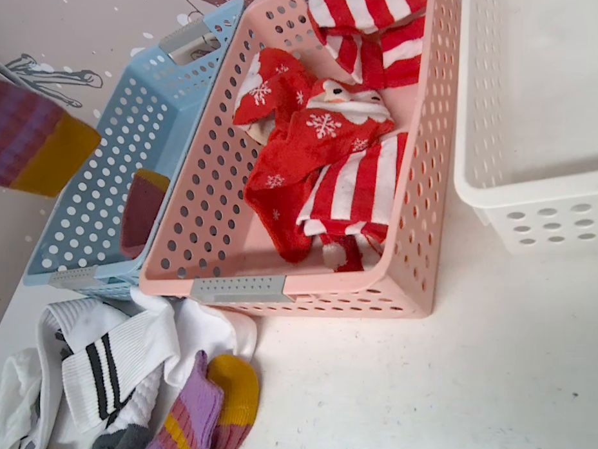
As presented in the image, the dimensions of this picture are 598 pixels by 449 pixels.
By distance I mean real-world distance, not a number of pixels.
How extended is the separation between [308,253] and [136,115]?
0.346 m

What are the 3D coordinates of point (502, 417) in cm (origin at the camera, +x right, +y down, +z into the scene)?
(11.1, 9.8, 22.0)

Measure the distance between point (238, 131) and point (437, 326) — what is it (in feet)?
0.846

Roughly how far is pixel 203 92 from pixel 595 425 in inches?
21.32

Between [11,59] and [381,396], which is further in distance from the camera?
[11,59]

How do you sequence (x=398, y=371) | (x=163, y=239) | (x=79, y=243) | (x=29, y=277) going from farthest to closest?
(x=79, y=243) → (x=29, y=277) → (x=163, y=239) → (x=398, y=371)

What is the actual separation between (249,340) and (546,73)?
291 mm

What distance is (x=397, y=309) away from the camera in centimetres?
26.6

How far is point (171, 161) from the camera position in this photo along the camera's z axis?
57.9cm

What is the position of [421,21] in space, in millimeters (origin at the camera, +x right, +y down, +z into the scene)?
(101, -152, 353)

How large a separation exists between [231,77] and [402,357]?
290mm

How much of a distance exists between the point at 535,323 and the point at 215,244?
0.860 feet

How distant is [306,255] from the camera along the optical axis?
1.182 feet

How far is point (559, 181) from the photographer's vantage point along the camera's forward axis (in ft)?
0.585

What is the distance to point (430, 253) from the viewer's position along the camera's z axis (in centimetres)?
27.1

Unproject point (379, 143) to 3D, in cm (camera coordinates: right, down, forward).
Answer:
(6.9, -6.2, 36.2)

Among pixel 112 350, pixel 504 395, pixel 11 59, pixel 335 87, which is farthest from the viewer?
pixel 11 59

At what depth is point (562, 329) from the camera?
223mm

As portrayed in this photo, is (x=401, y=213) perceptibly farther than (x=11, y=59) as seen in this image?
No

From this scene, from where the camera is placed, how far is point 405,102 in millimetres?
375

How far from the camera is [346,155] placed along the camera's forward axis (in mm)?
359

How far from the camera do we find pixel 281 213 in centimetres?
37.5

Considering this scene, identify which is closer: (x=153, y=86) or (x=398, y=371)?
(x=398, y=371)
